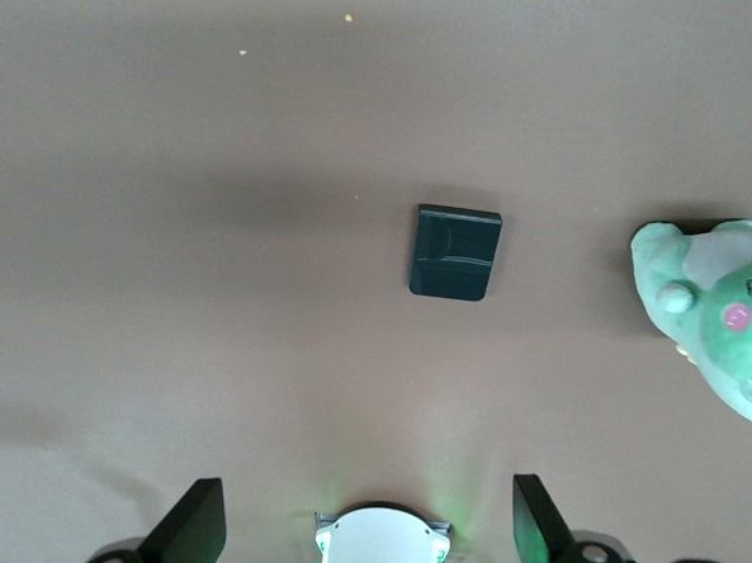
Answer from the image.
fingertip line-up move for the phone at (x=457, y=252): 6.3 centimetres to the right, 7.5 centimetres up
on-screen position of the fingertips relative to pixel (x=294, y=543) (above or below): above
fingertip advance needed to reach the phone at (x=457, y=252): 27.9 centimetres
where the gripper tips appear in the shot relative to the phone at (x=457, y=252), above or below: below
